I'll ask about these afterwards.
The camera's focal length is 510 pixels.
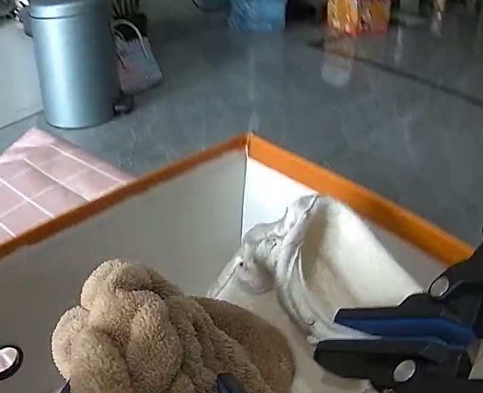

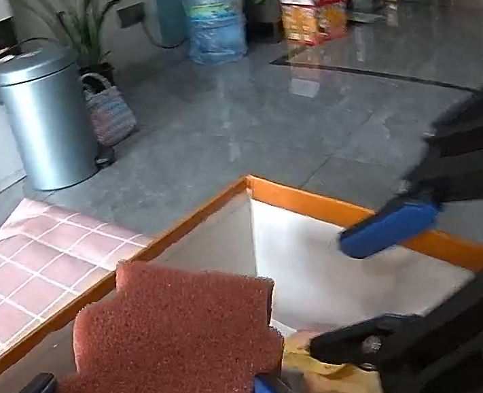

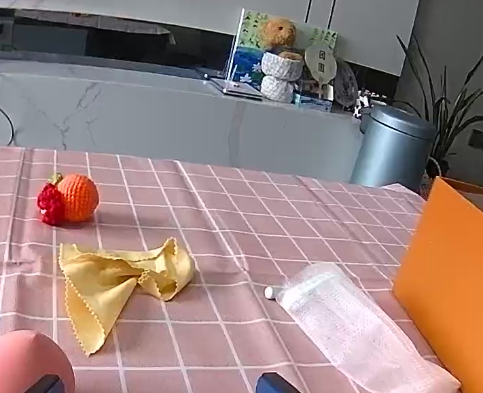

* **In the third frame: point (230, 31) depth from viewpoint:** 1.80 meters.
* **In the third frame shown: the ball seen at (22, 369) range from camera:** 0.20 meters.
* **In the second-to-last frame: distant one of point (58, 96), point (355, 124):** Point (355, 124).
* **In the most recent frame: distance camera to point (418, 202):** 0.73 meters.
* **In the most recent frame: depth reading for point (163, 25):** 1.72 meters.
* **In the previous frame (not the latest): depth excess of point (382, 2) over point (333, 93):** 1.55 meters.
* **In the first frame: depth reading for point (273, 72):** 1.94 meters.
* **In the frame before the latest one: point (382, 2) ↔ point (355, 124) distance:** 2.26 meters.
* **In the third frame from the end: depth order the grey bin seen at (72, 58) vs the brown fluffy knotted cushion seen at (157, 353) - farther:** The grey bin.
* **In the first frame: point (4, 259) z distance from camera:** 0.21 meters.
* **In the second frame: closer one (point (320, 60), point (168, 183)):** Point (168, 183).
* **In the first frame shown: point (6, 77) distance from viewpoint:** 1.41 meters.
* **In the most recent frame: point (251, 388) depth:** 0.29 meters.
